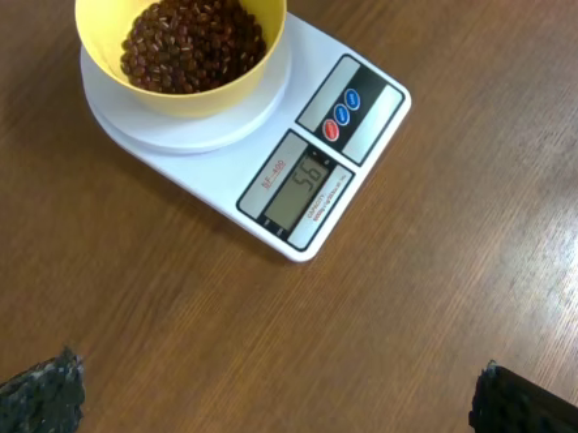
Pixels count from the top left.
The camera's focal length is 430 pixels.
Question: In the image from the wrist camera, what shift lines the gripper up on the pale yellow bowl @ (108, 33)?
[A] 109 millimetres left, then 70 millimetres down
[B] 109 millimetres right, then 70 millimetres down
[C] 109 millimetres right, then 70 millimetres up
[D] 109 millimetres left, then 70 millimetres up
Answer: [D]

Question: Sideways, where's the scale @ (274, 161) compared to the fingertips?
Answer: 7 millimetres left

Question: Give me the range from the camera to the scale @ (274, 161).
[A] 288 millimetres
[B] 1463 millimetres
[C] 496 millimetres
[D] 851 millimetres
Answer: [A]

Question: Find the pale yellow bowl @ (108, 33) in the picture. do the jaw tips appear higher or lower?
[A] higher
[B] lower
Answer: [B]

